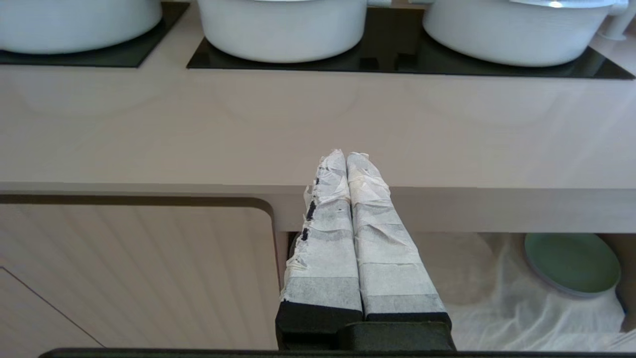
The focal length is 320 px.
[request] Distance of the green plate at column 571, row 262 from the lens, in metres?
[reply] It's about 0.792 metres away.
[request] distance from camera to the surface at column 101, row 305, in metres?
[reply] Roughly 0.576 metres.
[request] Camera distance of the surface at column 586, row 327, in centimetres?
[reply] Looks like 75.4 centimetres.
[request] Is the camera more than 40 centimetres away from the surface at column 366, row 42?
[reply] yes
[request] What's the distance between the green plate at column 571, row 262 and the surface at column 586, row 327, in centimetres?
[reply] Straight line: 14.8 centimetres.
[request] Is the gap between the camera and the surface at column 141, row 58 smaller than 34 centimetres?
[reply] no
